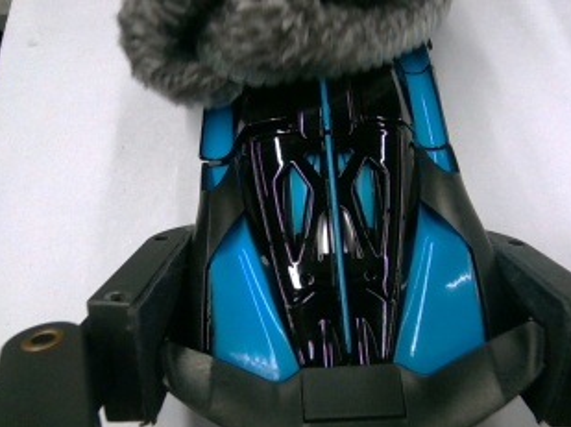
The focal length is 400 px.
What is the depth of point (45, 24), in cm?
16.6
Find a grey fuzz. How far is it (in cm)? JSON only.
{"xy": [270, 37], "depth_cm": 8.5}
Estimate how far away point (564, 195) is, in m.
0.118
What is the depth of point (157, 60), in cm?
9.2
